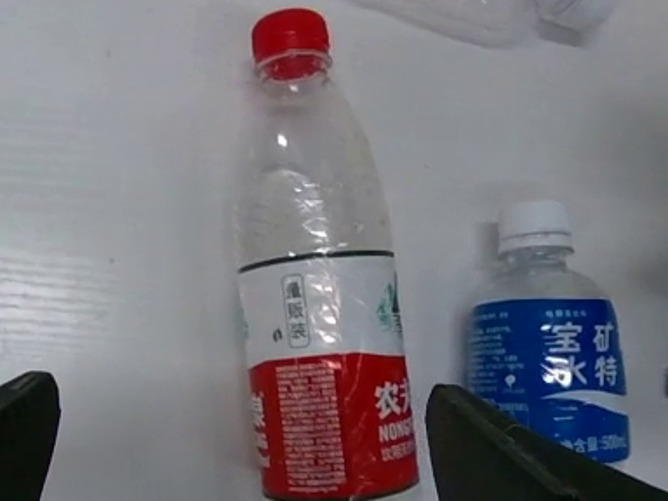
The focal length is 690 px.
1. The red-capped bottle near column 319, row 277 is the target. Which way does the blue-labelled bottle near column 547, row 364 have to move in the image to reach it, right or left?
Left
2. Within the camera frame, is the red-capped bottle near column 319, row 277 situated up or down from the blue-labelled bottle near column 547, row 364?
Up
